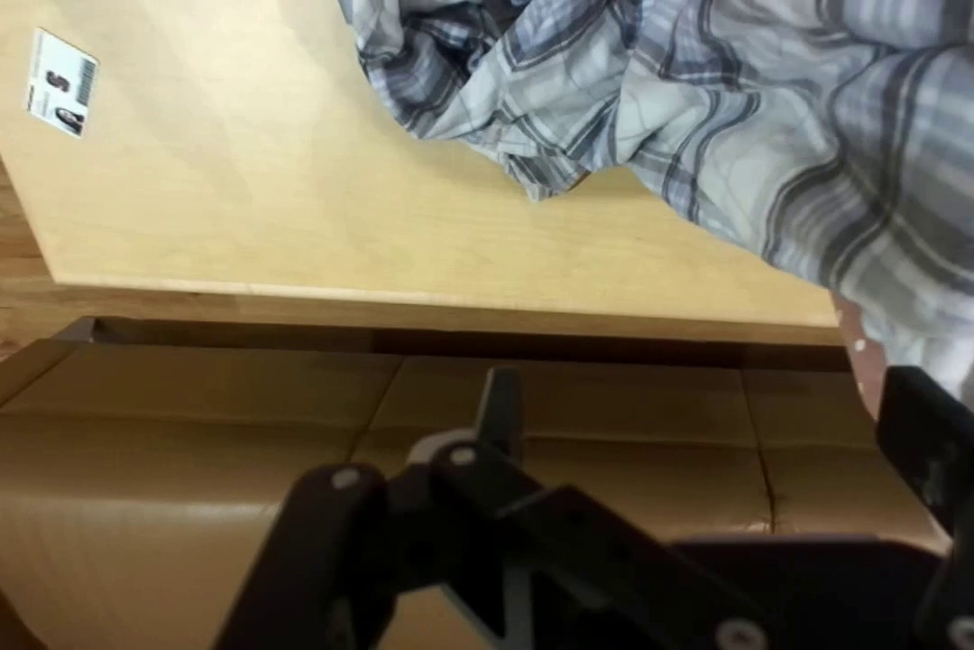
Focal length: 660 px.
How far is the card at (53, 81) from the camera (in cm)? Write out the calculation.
True span ≈ 5.9 cm
Endpoints: (28, 76), (92, 89)
Span in pixels = √((92 - 28)² + (89 - 76)²) = 65 px
Depth = focal length × true span / span in pixels = 660 × 5.9 / 65 = 59.9 cm
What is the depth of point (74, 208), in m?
0.68
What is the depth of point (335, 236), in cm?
67.3
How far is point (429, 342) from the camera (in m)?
1.25
